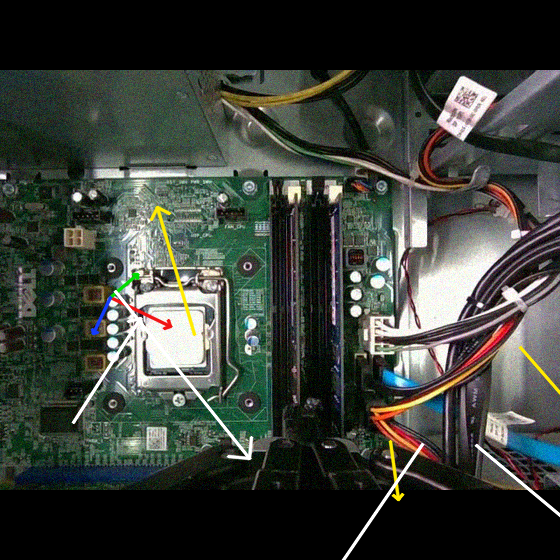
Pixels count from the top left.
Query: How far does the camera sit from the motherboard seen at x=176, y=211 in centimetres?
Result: 19.2
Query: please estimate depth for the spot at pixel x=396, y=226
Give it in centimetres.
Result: 20.1
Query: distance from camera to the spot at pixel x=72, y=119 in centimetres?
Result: 14.3
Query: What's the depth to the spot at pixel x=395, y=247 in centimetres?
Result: 20.1
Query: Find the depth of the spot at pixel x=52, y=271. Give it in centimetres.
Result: 18.8
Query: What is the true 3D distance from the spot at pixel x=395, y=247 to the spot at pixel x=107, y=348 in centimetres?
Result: 17.1
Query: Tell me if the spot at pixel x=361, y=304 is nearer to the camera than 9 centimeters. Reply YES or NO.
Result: NO
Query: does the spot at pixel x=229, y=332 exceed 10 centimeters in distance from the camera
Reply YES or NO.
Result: YES
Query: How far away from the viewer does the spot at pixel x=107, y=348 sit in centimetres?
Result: 18.8
